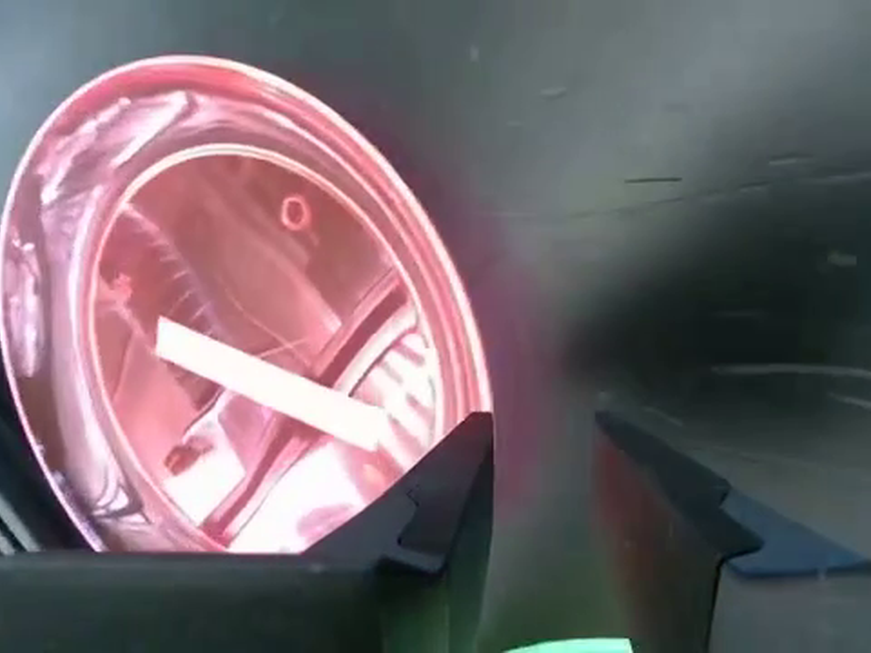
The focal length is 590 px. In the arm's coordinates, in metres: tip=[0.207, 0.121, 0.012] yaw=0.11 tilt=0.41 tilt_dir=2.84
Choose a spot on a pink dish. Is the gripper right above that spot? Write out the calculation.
Pink dish: at (225, 345)
Where the gripper would land: (576, 390)
Gap right in the image ≈ -0.105 m
Gap up in the image ≈ 0.003 m
Image right, in the arm's axes = (cos(yaw), sin(yaw)) = (cos(0.11), sin(0.11)) = (0.994, 0.110)
Image up, in the arm's axes = (-sin(yaw), cos(yaw)) = (-0.110, 0.994)
Move = gap right × image right + gap up × image up = -0.105 × (0.994, 0.110) + 0.003 × (-0.110, 0.994) = (-0.105, -0.009) m
New position = tip + move = (0.207, 0.121) + (-0.105, -0.009) = (0.102, 0.112) m
Distance to move = √((-0.105)² + (-0.009)²) = 0.105 m
Lined up (within 0.02 m)? 0.105 ≥ 0.02, so no
